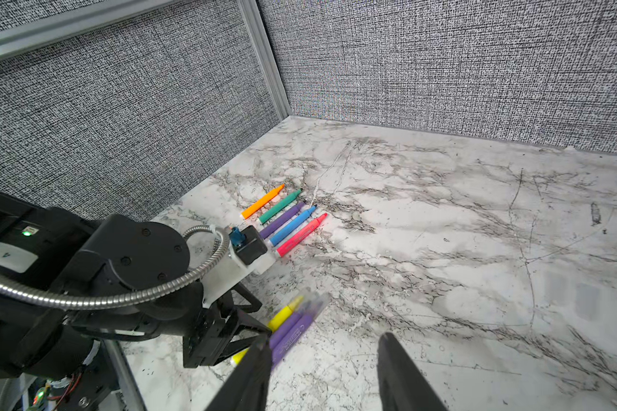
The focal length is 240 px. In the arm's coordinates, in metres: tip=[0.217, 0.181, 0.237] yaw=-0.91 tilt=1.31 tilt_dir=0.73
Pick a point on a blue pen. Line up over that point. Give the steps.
Blue pen: pixel (293, 224)
Spot straight below the gripper: below the image
Offset right in the image ≈ -0.124 m
Offset up in the image ≈ 0.300 m
Image right, in the arm's axes = (cos(yaw), sin(yaw)) = (cos(-0.91), sin(-0.91)) = (0.614, -0.790)
Image up, in the arm's axes = (-sin(yaw), cos(yaw)) = (0.790, 0.614)
Move = offset right · image right + offset up · image up = -0.124 · (0.614, -0.790) + 0.300 · (0.790, 0.614) = (0.161, 0.282) m
Target = tip + move = (0.217, 0.181) + (0.161, 0.282) = (0.378, 0.463) m
Length of the move = √(0.161² + 0.282²) = 0.325 m
Lined up to begin with (within 0.02 m)? 0.325 ≥ 0.02, so no
